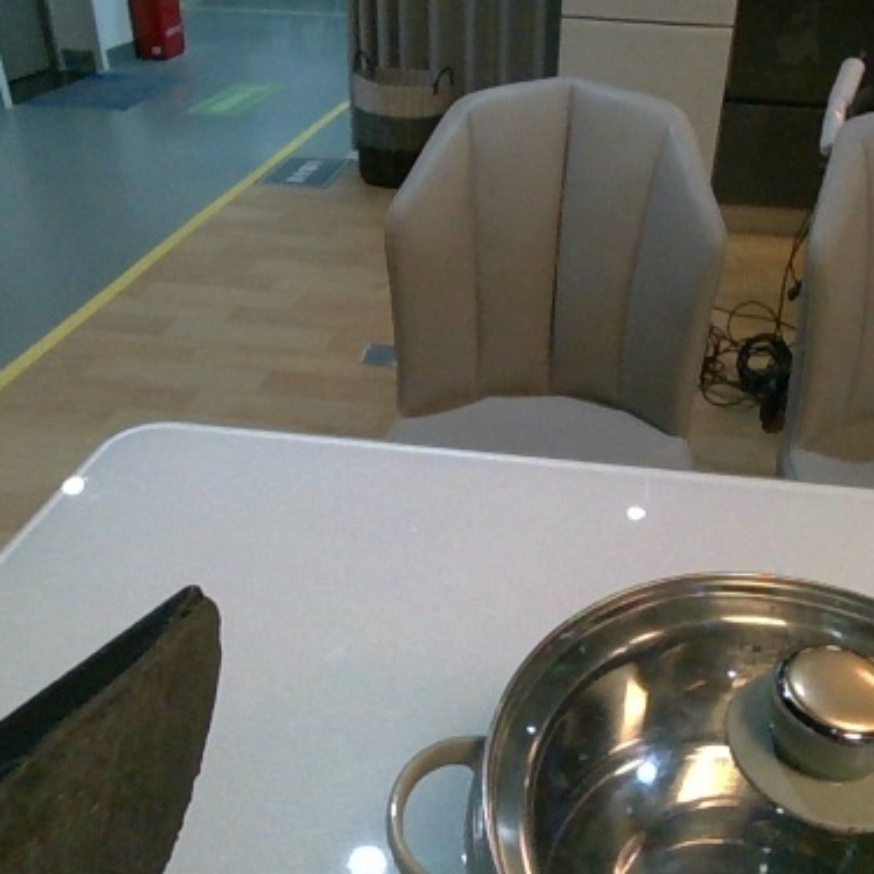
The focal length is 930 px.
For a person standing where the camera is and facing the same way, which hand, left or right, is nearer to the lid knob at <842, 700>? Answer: Right
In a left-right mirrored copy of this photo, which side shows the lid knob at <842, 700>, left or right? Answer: Left
